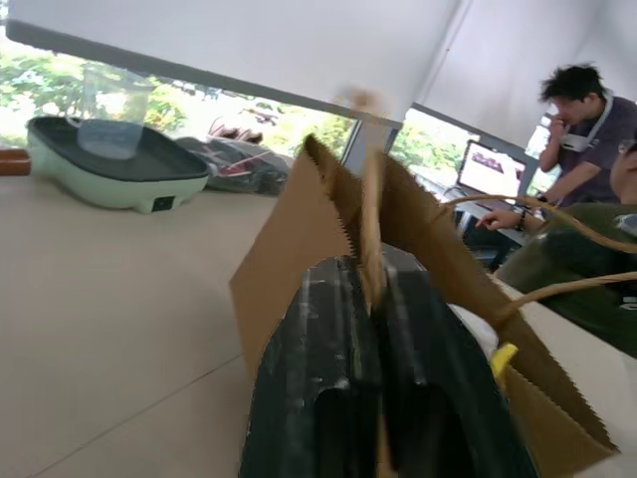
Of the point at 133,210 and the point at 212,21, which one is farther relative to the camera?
the point at 212,21

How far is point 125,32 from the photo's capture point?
2.248 ft

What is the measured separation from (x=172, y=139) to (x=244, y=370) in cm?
41.5

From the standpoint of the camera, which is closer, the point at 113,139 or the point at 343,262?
the point at 343,262

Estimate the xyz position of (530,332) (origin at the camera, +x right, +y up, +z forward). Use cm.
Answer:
(12.0, -5.3, 22.2)

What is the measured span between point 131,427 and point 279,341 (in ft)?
0.726

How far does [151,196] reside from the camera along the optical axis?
1.495 ft

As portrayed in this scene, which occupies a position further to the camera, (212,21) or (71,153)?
(212,21)

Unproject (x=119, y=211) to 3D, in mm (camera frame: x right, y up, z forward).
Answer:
(-227, 31, 445)

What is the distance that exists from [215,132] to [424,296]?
117.6 centimetres

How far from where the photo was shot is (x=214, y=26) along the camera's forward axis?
0.799 m

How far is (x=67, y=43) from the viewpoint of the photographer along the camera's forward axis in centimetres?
63.1

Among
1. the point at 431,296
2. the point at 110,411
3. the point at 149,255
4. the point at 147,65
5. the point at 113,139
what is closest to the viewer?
the point at 431,296

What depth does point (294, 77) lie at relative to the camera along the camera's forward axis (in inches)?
40.58

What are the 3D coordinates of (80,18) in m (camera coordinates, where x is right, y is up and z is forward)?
(-0.383, 0.353, 0.624)

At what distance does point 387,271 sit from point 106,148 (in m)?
0.510

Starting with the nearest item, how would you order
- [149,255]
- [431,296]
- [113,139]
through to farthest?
[431,296]
[149,255]
[113,139]

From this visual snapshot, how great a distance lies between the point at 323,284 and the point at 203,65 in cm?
88.3

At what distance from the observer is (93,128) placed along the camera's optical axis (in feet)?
1.560

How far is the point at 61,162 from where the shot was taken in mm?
428

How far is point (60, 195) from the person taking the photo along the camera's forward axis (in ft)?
1.401

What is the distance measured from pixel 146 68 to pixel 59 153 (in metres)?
0.397

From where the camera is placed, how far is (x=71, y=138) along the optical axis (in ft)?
1.568
